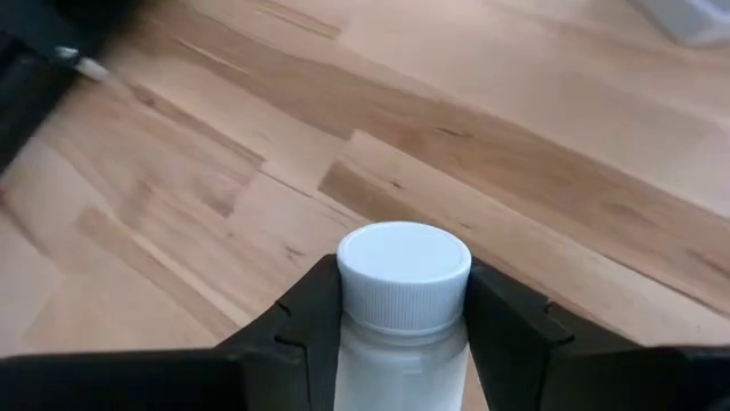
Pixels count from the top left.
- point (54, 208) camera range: 25.1 centimetres
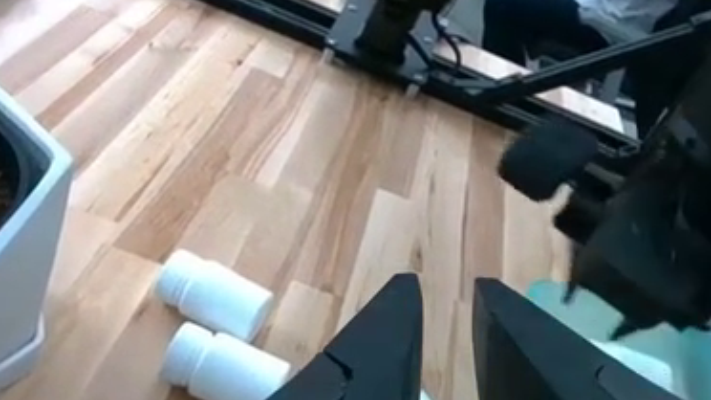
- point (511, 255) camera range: 58.2 centimetres
